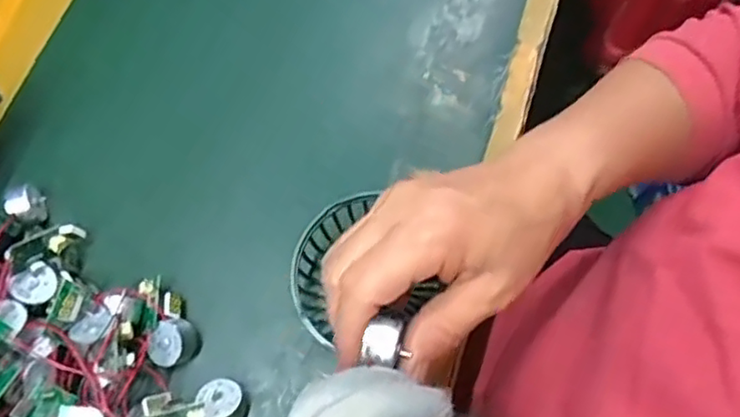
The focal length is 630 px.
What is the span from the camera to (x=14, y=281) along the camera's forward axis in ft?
1.053

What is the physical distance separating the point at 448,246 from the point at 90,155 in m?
0.268

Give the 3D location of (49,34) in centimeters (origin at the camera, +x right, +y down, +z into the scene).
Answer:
(-21.7, -11.7, 42.5)

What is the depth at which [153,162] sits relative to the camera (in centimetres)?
40.6

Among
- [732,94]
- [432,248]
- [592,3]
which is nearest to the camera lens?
[432,248]

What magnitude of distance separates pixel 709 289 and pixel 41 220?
34.7 cm

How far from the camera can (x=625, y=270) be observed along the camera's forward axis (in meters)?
0.320

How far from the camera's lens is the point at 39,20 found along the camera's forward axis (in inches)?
16.88

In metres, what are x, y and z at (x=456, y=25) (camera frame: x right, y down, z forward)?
(0.056, -0.118, 0.406)

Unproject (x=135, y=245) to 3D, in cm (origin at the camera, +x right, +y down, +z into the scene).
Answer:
(-14.1, 2.2, 37.9)

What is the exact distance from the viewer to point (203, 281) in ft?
1.227

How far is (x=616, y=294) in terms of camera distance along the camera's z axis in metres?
0.316

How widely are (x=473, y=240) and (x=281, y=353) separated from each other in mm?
156

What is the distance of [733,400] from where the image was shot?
0.236 metres

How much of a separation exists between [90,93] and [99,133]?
0.110 feet

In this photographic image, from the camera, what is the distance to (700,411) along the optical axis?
0.245 m

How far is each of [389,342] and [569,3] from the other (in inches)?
44.93

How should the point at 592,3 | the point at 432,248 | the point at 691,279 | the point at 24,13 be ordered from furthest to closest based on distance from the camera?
the point at 592,3
the point at 24,13
the point at 691,279
the point at 432,248

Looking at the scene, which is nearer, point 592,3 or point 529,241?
point 529,241

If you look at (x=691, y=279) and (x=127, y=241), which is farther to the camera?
(x=127, y=241)

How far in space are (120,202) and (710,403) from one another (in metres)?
0.328

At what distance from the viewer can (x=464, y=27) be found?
404 millimetres

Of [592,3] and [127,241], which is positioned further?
[592,3]
